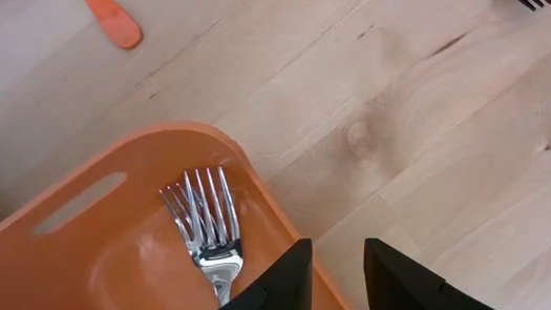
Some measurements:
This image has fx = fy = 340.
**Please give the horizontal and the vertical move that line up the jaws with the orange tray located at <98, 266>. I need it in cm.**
Left 13.4 cm, down 5.4 cm.

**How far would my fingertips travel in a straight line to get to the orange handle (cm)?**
19.5 cm.

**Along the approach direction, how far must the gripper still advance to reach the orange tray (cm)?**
7.7 cm.

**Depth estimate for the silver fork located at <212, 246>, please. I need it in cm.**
19.9 cm.

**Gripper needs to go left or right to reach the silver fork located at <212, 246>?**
Left.

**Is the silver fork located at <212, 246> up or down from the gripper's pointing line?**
Down.

